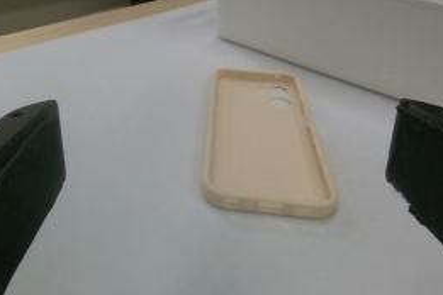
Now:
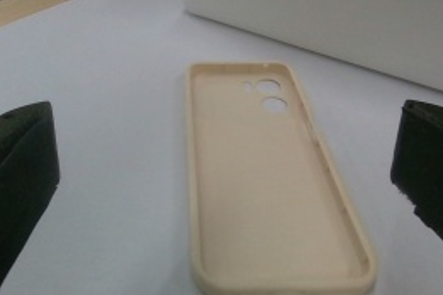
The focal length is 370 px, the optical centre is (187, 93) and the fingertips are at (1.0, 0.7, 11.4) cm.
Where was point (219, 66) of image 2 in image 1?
[240, 74]
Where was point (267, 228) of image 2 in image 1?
[260, 172]
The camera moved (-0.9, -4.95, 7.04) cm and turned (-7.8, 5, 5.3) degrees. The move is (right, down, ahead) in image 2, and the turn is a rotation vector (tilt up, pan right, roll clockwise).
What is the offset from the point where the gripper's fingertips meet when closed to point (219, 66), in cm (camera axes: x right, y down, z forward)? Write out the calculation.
Same point in image 1: (240, 74)
Lens distortion: small
Corrected for the turn = (240, 74) rotated by (7.8, -5, -5.3) degrees = (204, 20)
Parallax in y = 20 - 66 = -46 px
Pixels from centre = 20 - 93 = -73 px
Depth = (focal length * move down - pixels from centre * move ahead) / parallax = (370 * (-4.95) - (-73) * 7.04) / (-46) = (-1831.5 - (-513.92)) / (-46) = -1317.58 / (-46) = 28.6 cm
Right of the camera = (x - centre x) * depth / focal length = (219 - 187) * 28.6 / 370 = 2.5 cm
Down from the camera = (y - centre y) * depth / focal length = (66 - 93) * 28.6 / 370 = -2.1 cm
Offset = (right, down, depth) - fingertips = (2.5, -2.1, 28.6) - (1.0, 0.7, 11.4) = (1.5, -2.8, 17.2) cm
Between the fingers? no
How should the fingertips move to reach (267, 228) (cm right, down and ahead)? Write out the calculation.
Same point in image 1: (260, 172)
Lens distortion: small
Corrected for the turn = (260, 172) rotated by (7.8, -5, -5.3) degrees = (230, 114)
Parallax in y = 114 - 228 = -114 px
Pixels from centre = 114 - 93 = 21 px
Depth = (focal length * move down - pixels from centre * move ahead) / parallax = (370 * (-4.95) - 21 * 7.04) / (-114) = (-1831.5 - 147.84) / (-114) = -1979.34 / (-114) = 17.4 cm
Right of the camera = (x - centre x) * depth / focal length = (267 - 187) * 17.4 / 370 = 3.8 cm
Down from the camera = (y - centre y) * depth / focal length = (228 - 93) * 17.4 / 370 = 6.3 cm
Offset = (right, down, depth) - fingertips = (3.8, 6.3, 17.4) - (1.0, 0.7, 11.4) = (2.8, 5.6, 6.0) cm
Between the fingers? no
